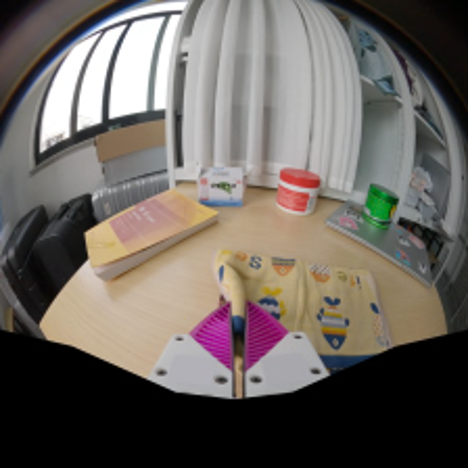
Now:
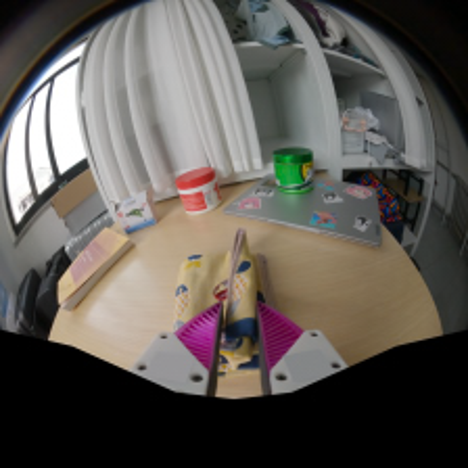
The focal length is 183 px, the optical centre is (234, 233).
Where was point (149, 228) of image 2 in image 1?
[235, 209]
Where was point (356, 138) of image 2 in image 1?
[414, 194]
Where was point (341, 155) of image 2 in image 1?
[403, 205]
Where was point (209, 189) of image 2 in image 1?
[315, 194]
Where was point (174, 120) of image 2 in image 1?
[287, 112]
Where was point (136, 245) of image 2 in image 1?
[221, 223]
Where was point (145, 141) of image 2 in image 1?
[256, 117]
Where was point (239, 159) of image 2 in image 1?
[337, 177]
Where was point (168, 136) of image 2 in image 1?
[275, 125]
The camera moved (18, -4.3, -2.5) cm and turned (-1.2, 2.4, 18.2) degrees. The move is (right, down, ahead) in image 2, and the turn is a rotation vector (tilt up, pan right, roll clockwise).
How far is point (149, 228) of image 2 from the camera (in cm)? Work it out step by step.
Same point in image 1: (235, 209)
Lens distortion: too large to triangulate
Depth by eye ≈ 42.9 cm
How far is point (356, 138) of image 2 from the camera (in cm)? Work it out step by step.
Same point in image 1: (414, 194)
Lens distortion: too large to triangulate
Depth by eye ≈ 44.9 cm
